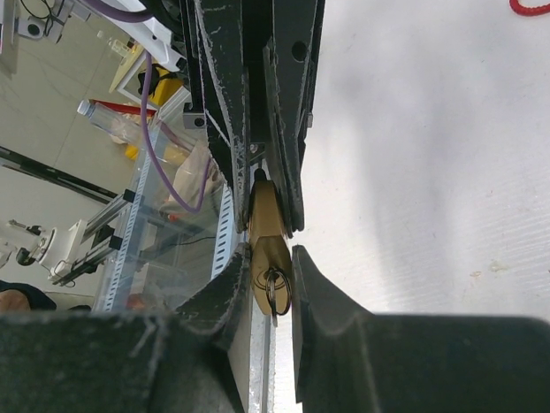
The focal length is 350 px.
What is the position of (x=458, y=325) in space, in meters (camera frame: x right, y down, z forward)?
(0.018, 0.012, 0.034)

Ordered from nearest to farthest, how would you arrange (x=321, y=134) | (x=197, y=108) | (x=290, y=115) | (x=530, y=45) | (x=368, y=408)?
(x=368, y=408) < (x=290, y=115) < (x=197, y=108) < (x=530, y=45) < (x=321, y=134)

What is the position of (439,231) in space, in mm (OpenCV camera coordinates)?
(124, 19, 258)

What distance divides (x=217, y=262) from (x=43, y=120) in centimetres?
247.6

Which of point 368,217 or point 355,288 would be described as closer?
point 355,288

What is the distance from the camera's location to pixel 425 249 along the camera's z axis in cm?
26.0

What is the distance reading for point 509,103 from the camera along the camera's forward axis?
0.844ft

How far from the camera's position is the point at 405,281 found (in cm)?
26.2

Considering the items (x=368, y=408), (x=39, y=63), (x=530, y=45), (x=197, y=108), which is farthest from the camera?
(x=39, y=63)

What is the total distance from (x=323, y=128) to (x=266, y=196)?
0.927 ft

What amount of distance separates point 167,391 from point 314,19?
0.16 m

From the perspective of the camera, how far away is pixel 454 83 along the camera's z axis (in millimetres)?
300

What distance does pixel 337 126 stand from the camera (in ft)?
1.29

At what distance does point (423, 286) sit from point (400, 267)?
0.02m

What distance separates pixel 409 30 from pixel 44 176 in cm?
252.8

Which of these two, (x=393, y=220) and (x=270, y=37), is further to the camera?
(x=393, y=220)

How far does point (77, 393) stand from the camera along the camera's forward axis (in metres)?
0.03

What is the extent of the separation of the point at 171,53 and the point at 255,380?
37.0 centimetres

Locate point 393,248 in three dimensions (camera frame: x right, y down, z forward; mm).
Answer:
(97, 35, 280)

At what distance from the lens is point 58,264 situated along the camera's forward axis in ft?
3.02

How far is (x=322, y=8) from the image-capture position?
0.16 metres

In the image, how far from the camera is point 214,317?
0.07m

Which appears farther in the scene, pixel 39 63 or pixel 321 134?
pixel 39 63
